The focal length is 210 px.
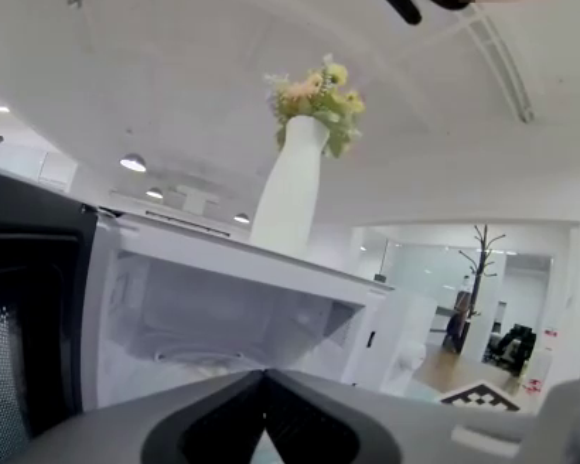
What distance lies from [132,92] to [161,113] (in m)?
0.659

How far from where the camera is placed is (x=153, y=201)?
5716 millimetres

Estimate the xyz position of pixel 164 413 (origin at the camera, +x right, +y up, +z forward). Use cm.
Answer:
(-4.0, -5.9, 4.7)

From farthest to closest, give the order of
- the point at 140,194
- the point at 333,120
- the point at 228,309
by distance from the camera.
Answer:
the point at 140,194, the point at 228,309, the point at 333,120

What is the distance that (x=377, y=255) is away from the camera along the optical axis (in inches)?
196.35

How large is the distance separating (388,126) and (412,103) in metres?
0.573

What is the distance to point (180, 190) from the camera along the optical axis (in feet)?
18.085

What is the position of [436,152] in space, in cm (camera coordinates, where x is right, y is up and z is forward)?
(218.3, 124.0, 294.0)

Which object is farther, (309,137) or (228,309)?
(228,309)

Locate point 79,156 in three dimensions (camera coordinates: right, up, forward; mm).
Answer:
(-4466, 1919, 3345)

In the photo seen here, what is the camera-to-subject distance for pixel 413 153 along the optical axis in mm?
3217

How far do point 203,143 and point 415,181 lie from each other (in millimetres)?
3971

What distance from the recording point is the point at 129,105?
9.706 feet

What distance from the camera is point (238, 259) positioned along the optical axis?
0.591 ft

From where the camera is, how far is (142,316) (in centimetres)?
33.2

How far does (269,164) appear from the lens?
15.568 ft

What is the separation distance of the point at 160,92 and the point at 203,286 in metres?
3.948

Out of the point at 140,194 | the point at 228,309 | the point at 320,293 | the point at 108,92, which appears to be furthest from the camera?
the point at 140,194

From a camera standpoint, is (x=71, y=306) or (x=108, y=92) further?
(x=108, y=92)

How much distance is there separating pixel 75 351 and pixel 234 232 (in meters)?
6.875

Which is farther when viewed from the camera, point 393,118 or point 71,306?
point 393,118

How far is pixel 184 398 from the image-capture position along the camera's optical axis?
59 millimetres

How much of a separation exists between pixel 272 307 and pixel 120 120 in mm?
4835
